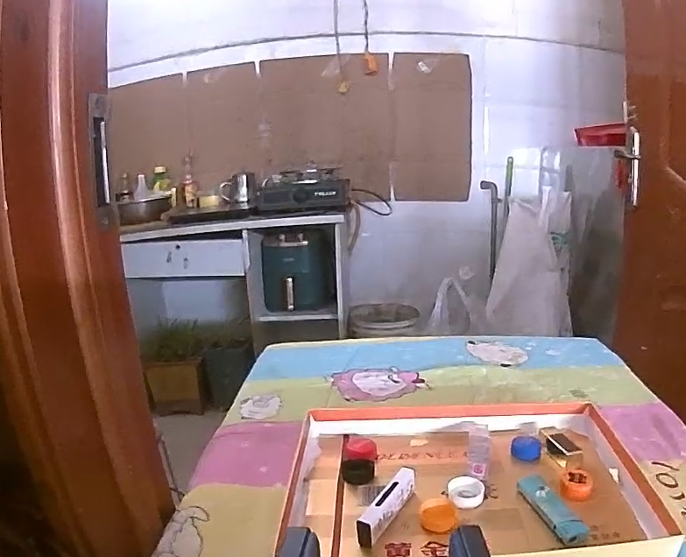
the orange cap at (438,514) vs the blue cap at (526,448) farther: blue cap
line length the point at (347,545) to the white box at (385,514) (centimetres): 3.8
depth diff the black cap at (357,470) - the teal tube at (552,523) (centimetres): 8.5
range to the white box at (385,514) (centimetres): 37.8
distance from camera to the point at (211,196) (centimetres): 229.0
